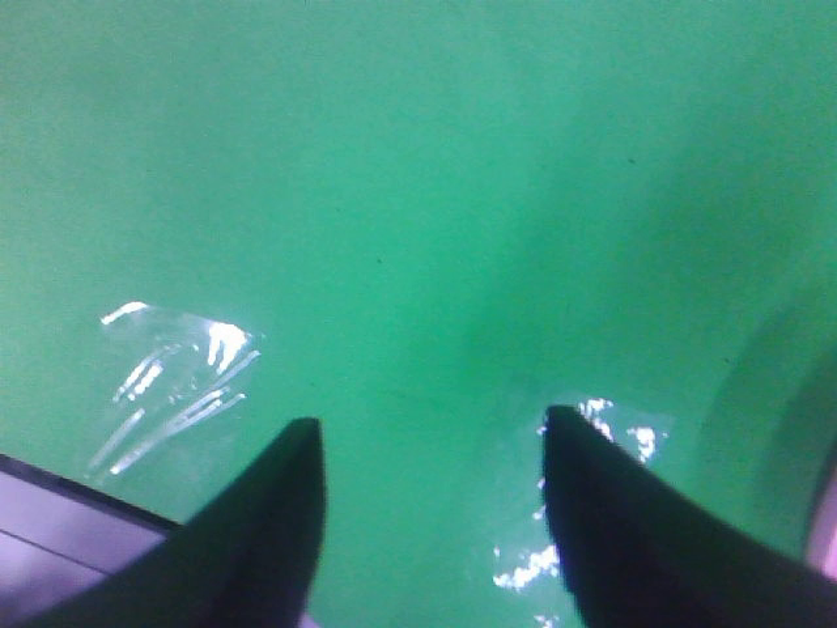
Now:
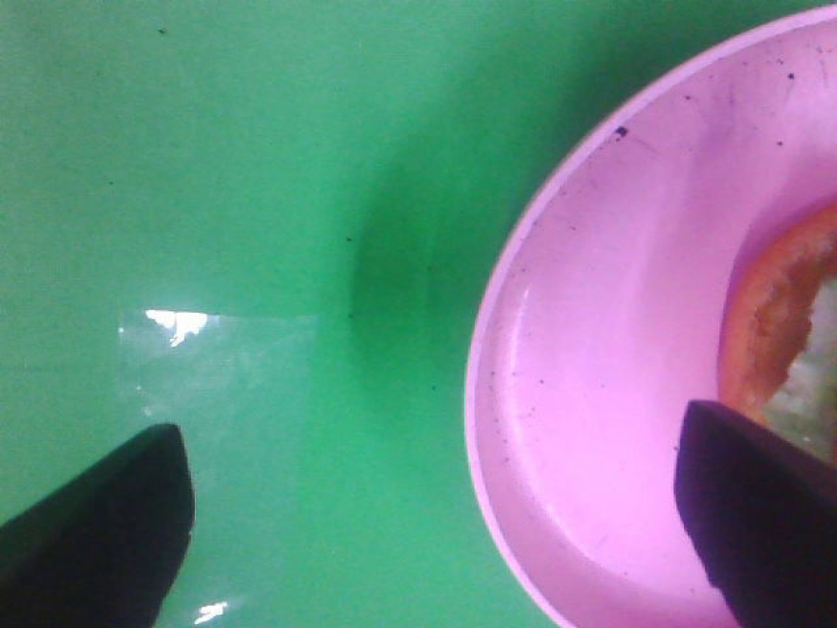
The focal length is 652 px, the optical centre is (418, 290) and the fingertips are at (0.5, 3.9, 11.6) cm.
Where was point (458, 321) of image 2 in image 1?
[796, 456]
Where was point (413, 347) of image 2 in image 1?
[750, 467]
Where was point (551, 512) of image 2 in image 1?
out of view
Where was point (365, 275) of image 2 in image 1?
[729, 394]
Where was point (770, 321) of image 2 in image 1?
out of view
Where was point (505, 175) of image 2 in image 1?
out of view
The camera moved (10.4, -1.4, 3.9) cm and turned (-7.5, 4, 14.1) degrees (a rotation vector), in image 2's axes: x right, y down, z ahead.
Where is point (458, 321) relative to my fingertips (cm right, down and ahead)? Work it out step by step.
Match in image 1: (796, 456)
Lens distortion: small
Corrected for the turn = (796, 456) rotated by (7.5, -4, -14.1) degrees = (750, 278)
Disparity in x = 750 - 458 = 292 px
Pixels from centre = 750 - 418 = 332 px
Depth = (focal length * move right - pixels from centre * move ahead) / disparity = (652 * 10.4 - 332 * 3.9) / 292 = (6780.8 - 1294.8) / 292 = 5486 / 292 = 18.8 cm
Right of the camera = (x - centre x) * depth / focal length = (458 - 418) * 18.8 / 652 = 1.2 cm
Down from the camera = (y - centre y) * depth / focal length = (321 - 290) * 18.8 / 652 = 0.9 cm
Offset = (right, down, depth) - fingertips = (1.2, 0.9, 18.8) - (0.5, 3.9, 11.6) = (0.7, -3.0, 7.2) cm
Between the fingers? no
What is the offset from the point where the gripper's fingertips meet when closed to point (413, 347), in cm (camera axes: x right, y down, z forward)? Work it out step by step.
Match in image 1: (750, 467)
Lens distortion: small
Corrected for the turn = (750, 467) rotated by (7.5, -4, -14.1) degrees = (710, 299)
Disparity in x = 710 - 413 = 297 px
Pixels from centre = 710 - 418 = 292 px
Depth = (focal length * move right - pixels from centre * move ahead) / disparity = (652 * 10.4 - 292 * 3.9) / 297 = (6780.8 - 1138.8) / 297 = 5642 / 297 = 19.0 cm
Right of the camera = (x - centre x) * depth / focal length = (413 - 418) * 19.0 / 652 = -0.1 cm
Down from the camera = (y - centre y) * depth / focal length = (347 - 290) * 19.0 / 652 = 1.7 cm
Offset = (right, down, depth) - fingertips = (-0.1, 1.7, 19.0) - (0.5, 3.9, 11.6) = (-0.6, -2.2, 7.4) cm
Between the fingers? no
